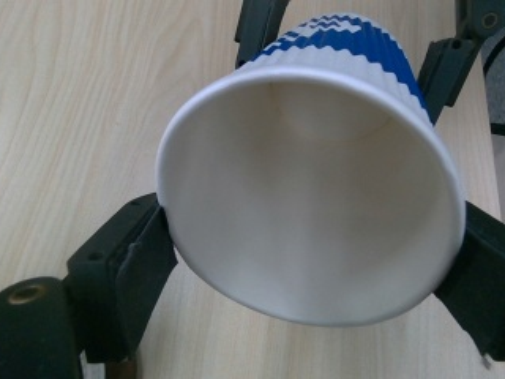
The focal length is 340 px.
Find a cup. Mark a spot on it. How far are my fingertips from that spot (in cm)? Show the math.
Where the fingertips would meet: pixel (291, 209), depth ≈ 11.2 cm
Cup: pixel (310, 191), depth ≈ 12.3 cm
Forward = object depth − fingertip depth = 12.3 − 11.2 = 1.1 cm
Right of the fingertips ≈ 0.8 cm
Down from the fingertips ≈ -0.6 cm
Total distance = √(forward² + right² + down²) = √(1.1² + 0.8² + (-0.6)²) = 1.5 cm
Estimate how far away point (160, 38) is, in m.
0.282
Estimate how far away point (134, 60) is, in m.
0.273
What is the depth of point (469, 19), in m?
0.118
